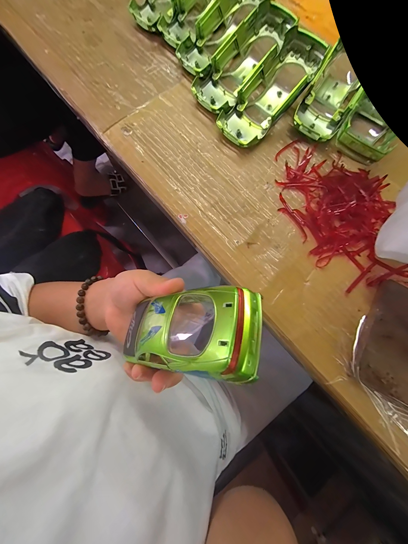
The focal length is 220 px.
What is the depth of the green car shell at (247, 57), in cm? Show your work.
Endpoints: (285, 8), (202, 106)
True span ≈ 15.2 cm
Apparent span = sqrt((285 - 202)^2 + (106 - 8)^2) = 128 px
Depth = focal length * true span / apparent span = 220 * 15.2 / 128 = 26.1 cm
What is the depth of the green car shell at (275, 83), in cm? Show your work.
Endpoints: (316, 36), (229, 140)
True span ≈ 15.5 cm
Apparent span = sqrt((316 - 229)^2 + (140 - 36)^2) = 136 px
Depth = focal length * true span / apparent span = 220 * 15.5 / 136 = 25.1 cm
